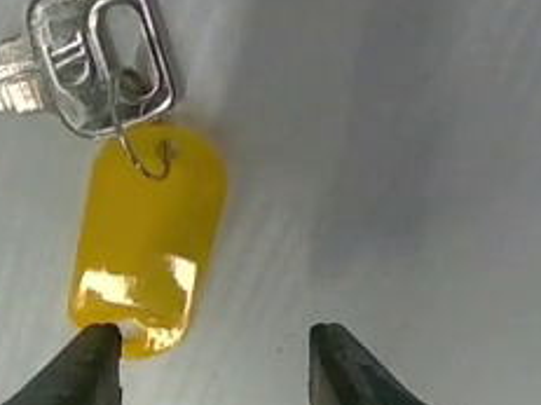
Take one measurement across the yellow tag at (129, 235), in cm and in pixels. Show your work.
Physical size ≈ 2.2 cm
Endpoints: (82, 224), (209, 256)
Size in the image = sqrt((209 - 82)^2 + (256 - 224)^2) = 131 px
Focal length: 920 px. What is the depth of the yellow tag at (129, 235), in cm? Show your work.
Distance from the camera = focal length * physical size / size in the image = 920 * 2.2 / 131 = 15.5 cm
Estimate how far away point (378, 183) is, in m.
0.15
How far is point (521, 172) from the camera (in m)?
0.15
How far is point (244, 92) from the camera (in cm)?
14.1
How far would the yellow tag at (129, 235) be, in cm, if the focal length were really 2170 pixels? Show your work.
Distance from the camera = focal length * physical size / size in the image = 2170 * 2.2 / 131 = 36.4 cm
